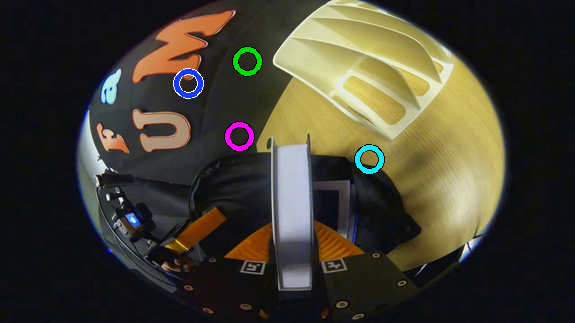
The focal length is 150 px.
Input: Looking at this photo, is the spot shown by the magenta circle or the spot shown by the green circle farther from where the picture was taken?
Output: the spot shown by the magenta circle
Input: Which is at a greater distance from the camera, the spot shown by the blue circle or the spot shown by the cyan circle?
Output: the spot shown by the blue circle
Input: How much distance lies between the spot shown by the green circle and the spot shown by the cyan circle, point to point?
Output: 0.524 m
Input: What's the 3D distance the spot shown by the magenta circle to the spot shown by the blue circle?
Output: 0.427 m
